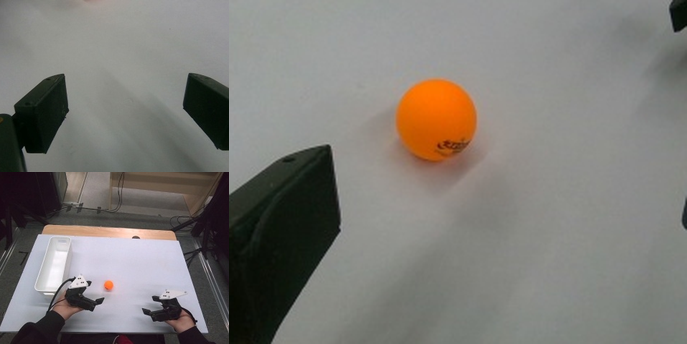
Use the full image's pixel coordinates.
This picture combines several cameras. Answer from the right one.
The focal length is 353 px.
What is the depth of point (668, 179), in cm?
21.1
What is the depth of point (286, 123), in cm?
18.5
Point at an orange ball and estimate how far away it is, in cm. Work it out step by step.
Location: (438, 120)
Edge pixels: (399, 137), (472, 100)
Size in the image = sqrt((472 - 399)^2 + (137 - 100)^2) = 82 px
Physical size: about 3.9 cm
Depth = focal length * physical size / size in the image = 353 * 3.9 / 82 = 16.8 cm
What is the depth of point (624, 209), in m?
0.192
